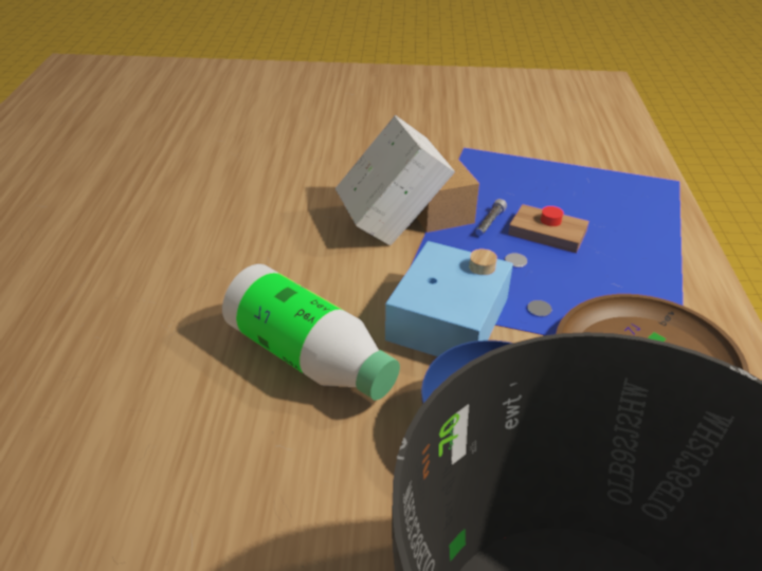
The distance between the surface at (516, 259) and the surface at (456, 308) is 5.0in.
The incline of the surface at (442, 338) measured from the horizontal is 90 degrees.
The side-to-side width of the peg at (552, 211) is 0.7in.
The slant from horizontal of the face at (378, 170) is 49 degrees.
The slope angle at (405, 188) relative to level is 90 degrees.
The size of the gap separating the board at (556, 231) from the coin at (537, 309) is 3.0in.
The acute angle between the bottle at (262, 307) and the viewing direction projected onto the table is 51 degrees.
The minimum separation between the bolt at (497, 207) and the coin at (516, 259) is 1.2in.
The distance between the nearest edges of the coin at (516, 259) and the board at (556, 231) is 1.0in.
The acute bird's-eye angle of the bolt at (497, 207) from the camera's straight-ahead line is 28 degrees.
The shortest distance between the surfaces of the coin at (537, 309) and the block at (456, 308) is 0.7in.
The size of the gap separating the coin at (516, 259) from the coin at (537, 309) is 1.7in.
